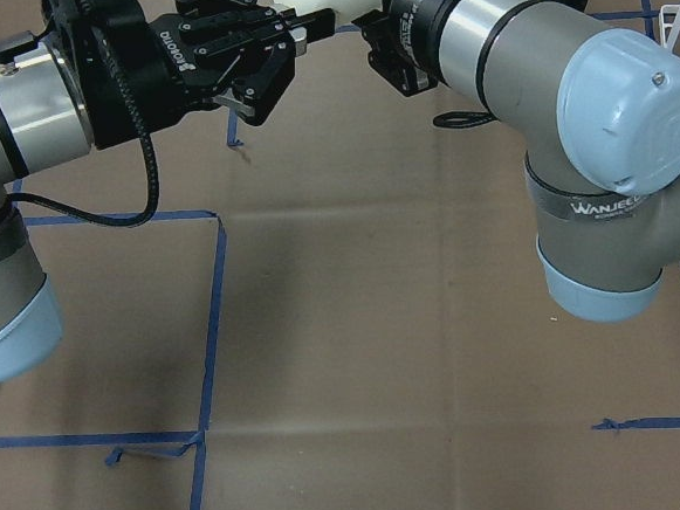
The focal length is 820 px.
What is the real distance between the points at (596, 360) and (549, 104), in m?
0.444
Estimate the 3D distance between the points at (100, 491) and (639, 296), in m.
0.561
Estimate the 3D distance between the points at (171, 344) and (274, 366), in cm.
11.1
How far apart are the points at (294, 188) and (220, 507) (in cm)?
33.5
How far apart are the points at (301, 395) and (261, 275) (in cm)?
13.9
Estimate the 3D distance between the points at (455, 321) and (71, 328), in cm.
40.0
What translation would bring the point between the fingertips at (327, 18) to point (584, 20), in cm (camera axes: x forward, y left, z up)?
-15.9, -15.7, -4.0
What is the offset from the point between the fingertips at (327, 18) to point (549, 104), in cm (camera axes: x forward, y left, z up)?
-17.6, -13.6, -8.7
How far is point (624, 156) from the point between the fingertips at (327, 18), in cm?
28.4
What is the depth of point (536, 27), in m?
0.441
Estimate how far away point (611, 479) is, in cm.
76.4
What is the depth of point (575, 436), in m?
0.776
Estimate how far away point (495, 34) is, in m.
0.455
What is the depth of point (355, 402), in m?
0.800
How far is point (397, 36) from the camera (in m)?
0.529
